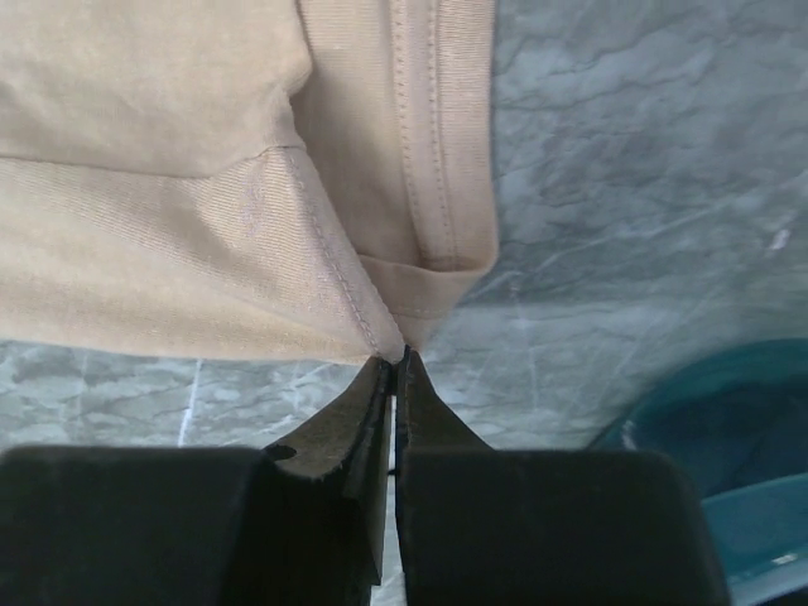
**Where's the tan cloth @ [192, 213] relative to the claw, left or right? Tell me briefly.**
In the photo, the tan cloth @ [192, 213] is found to the left of the gripper.

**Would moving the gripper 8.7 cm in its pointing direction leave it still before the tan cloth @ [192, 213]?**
no

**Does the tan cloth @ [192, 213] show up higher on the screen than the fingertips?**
Yes.

